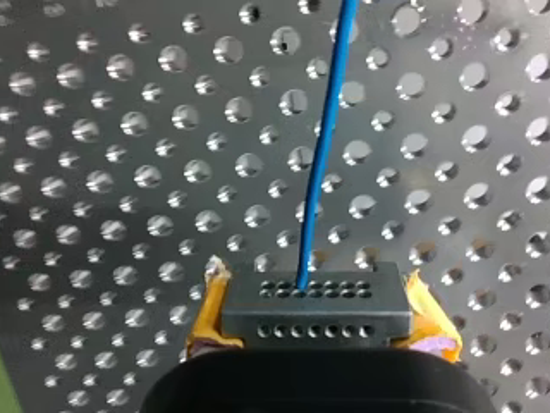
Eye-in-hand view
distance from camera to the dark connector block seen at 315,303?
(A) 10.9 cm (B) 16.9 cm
A

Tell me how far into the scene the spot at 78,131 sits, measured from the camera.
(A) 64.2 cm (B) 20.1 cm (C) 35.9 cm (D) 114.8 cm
B

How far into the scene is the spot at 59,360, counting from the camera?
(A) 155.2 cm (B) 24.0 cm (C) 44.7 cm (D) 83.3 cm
B

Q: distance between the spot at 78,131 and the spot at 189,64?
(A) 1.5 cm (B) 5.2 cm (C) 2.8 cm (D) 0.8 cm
B

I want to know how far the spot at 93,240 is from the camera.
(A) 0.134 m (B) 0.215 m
B

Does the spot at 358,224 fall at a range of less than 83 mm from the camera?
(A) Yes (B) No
B

